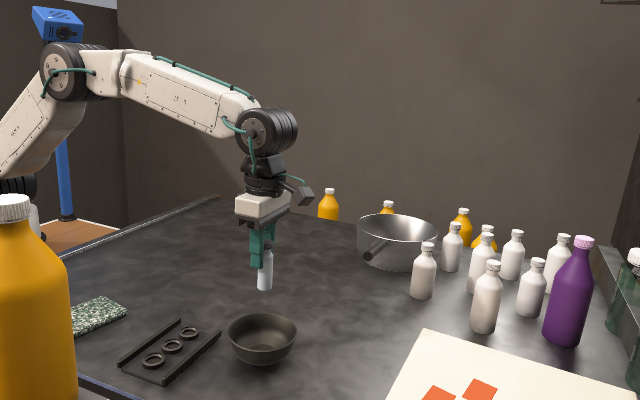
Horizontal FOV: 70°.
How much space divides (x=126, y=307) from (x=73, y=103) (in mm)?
427

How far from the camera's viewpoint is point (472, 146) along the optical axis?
2.214 metres

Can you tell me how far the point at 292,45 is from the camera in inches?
96.12

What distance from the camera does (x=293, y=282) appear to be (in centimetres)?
107.9

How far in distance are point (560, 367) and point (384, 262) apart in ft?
1.504

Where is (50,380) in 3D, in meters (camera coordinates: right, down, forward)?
(-0.319, 0.213, 0.537)

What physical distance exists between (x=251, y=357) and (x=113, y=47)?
9.269ft

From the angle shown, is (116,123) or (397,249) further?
(116,123)

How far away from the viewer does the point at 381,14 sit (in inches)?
87.74

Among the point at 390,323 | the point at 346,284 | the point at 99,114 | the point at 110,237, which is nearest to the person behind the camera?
the point at 390,323

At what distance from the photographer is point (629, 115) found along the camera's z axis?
1.940m

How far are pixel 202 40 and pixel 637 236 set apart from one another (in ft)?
7.627

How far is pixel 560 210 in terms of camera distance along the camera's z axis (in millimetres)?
2132

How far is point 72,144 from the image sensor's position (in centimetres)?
279.6

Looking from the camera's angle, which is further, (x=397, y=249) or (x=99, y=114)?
(x=99, y=114)

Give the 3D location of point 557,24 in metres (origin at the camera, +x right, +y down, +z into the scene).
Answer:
(1.025, -0.757, 1.961)

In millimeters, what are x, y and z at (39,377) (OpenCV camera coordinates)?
(-325, 206, 526)

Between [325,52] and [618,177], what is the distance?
4.931 feet

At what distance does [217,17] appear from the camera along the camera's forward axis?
8.437 ft

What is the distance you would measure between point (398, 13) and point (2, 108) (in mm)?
2088

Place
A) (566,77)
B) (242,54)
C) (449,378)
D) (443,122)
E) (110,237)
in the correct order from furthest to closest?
(242,54) → (443,122) → (566,77) → (110,237) → (449,378)

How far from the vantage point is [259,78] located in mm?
2563

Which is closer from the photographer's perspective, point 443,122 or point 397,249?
point 397,249
